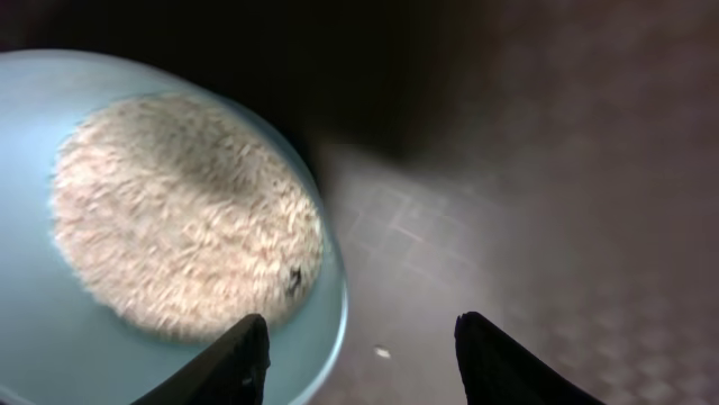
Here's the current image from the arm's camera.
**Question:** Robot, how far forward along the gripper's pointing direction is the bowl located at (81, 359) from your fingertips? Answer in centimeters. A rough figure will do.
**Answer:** 2 centimetres.

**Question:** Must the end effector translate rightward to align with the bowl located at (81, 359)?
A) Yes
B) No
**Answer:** B

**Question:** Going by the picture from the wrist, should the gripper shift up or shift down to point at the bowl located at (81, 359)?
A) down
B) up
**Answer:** A

